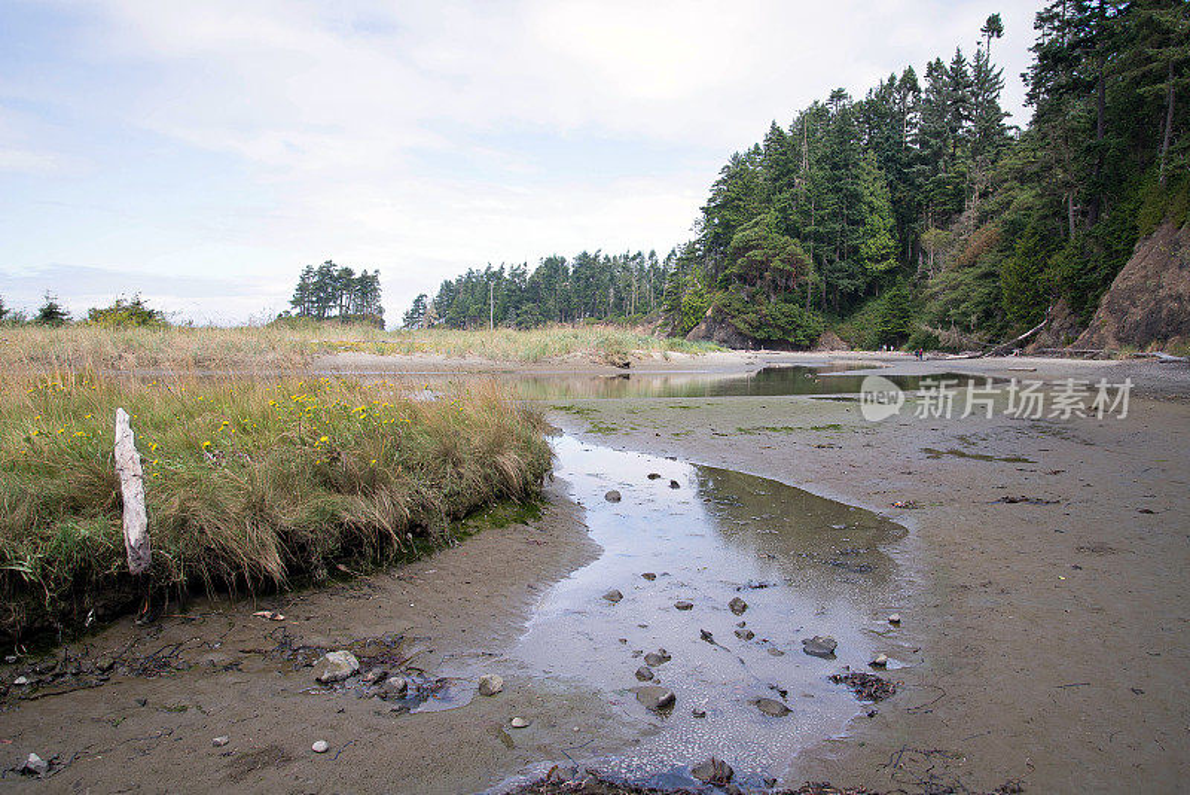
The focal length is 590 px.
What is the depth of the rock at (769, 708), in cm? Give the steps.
Edges: (752, 702), (791, 712)
Real size ≈ 21.0 cm
Apparent size = √((791 − 752)² + (712 − 702)²) = 40 px
Distance = focal length × real size ÷ apparent size = 590 × 21.0 ÷ 40 = 309.8 cm
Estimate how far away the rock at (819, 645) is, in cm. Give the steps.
Edges: (801, 644), (837, 646)
Real size ≈ 22.5 cm
Apparent size = √((837 − 801)² + (646 − 644)²) = 36 px
Distance = focal length × real size ÷ apparent size = 590 × 22.5 ÷ 36 = 368.8 cm
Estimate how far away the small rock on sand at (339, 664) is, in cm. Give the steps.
Edges: (314, 666), (360, 666)
Real size ≈ 25.9 cm
Apparent size = 360 − 314 = 46 px
Distance = focal length × real size ÷ apparent size = 590 × 25.9 ÷ 46 = 332.2 cm
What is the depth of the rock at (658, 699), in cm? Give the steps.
Edges: (635, 692), (675, 703)
Real size ≈ 22.2 cm
Apparent size = √((675 − 635)² + (703 − 692)²) = 41 px
Distance = focal length × real size ÷ apparent size = 590 × 22.2 ÷ 41 = 319.5 cm
